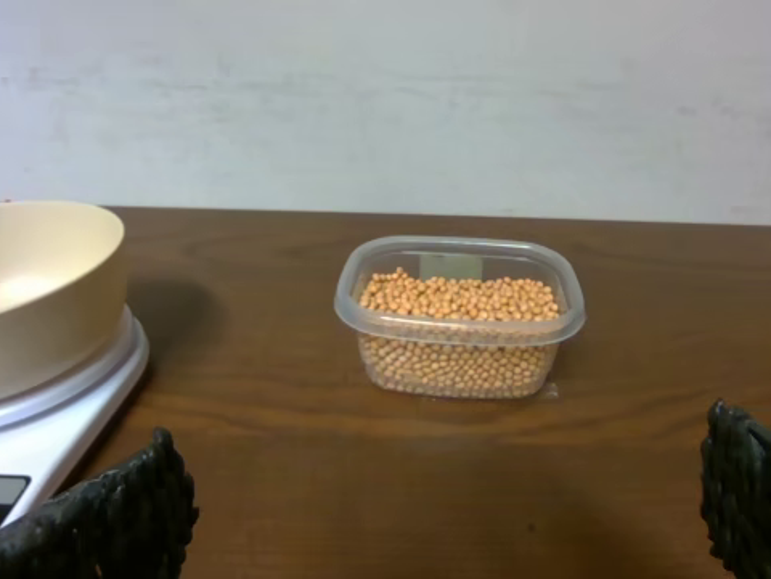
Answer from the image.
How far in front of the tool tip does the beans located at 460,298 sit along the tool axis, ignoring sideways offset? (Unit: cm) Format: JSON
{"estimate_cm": 25.7}
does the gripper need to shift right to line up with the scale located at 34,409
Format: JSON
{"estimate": false}
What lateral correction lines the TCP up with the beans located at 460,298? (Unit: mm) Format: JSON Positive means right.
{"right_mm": 19}
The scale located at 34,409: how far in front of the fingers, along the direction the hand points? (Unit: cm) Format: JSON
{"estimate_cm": 16.3}
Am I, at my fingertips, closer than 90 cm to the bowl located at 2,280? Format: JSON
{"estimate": true}
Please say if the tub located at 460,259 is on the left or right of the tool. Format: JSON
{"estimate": "right"}
